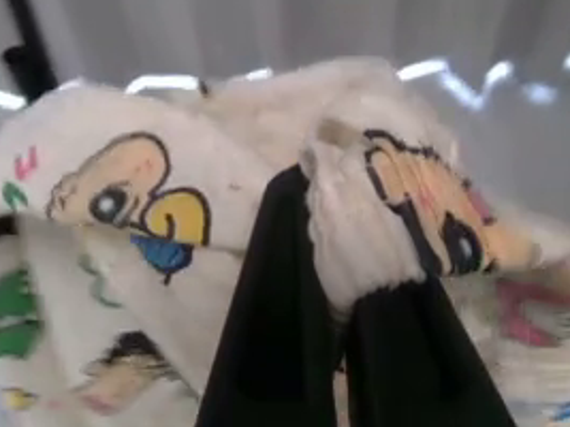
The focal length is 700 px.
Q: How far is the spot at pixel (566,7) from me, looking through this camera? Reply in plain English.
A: I'd say 1.37 m.
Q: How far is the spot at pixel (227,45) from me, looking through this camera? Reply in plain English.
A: I'd say 1.50 m.
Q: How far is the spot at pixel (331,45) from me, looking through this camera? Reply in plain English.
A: I'd say 1.52 m.
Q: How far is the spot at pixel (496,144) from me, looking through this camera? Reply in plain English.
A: I'd say 1.48 m.
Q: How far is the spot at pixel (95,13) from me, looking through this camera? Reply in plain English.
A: I'd say 1.39 m.
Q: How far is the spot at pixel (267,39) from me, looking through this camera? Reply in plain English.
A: I'd say 1.45 m.
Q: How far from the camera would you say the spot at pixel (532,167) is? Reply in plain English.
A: Maybe 1.44 m.
